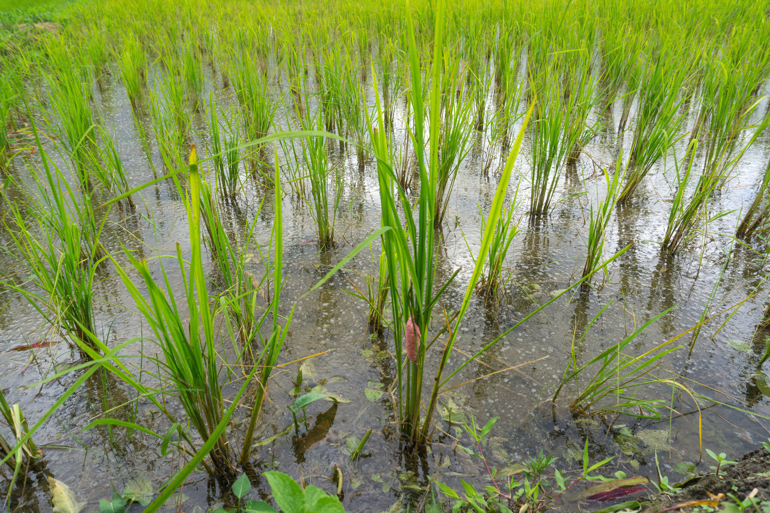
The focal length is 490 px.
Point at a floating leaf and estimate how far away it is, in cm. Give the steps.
Location: (611, 489)
Edges: (568, 498), (649, 482)
Size in the image = √((649 - 568)² + (498 - 482)²) = 83 px
Real size ≈ 10.6 cm
Distance = focal length × real size / size in the image = 490 × 10.6 / 83 = 62.6 cm
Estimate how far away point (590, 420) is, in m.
0.74
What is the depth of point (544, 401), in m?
0.78
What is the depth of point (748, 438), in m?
0.71
